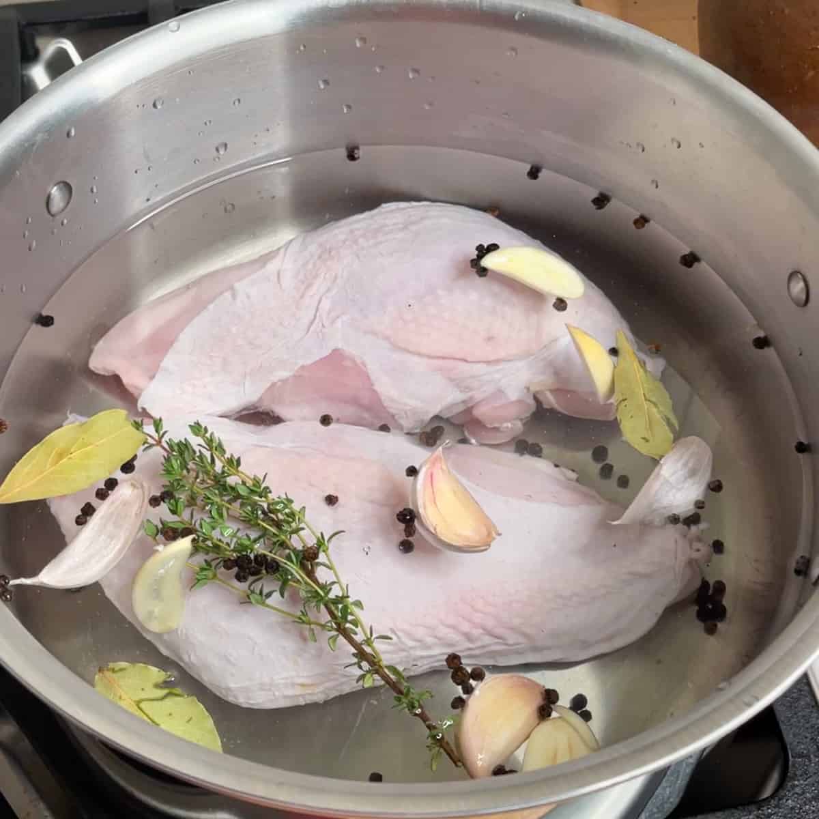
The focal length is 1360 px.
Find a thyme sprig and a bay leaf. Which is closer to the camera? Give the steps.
Thyme sprig: at (274, 556), depth ~ 37.5 cm
Bay leaf: at (642, 404), depth ~ 43.4 cm
Depths: 37.5 < 43.4
Closer: thyme sprig
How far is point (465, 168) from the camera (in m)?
0.511
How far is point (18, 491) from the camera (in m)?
0.414
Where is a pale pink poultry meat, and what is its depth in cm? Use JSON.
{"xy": [452, 594], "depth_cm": 39.9}
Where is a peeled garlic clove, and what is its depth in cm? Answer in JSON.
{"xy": [97, 541], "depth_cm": 39.8}
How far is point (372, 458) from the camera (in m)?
0.418
